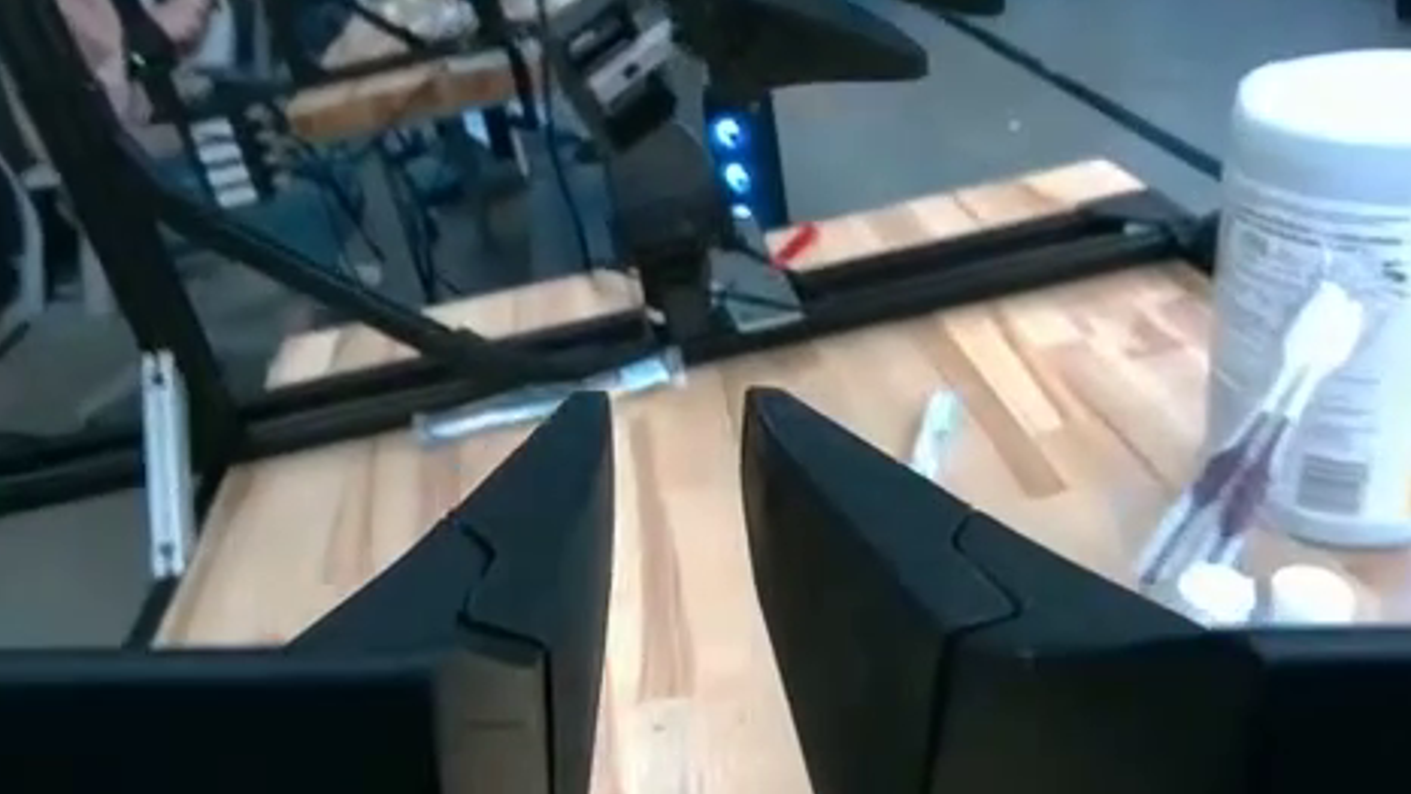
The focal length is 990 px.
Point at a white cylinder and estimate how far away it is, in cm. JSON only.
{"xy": [1382, 134], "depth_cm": 38.3}
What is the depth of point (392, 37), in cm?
190.2
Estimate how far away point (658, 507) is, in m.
0.599
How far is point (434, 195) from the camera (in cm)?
320.1
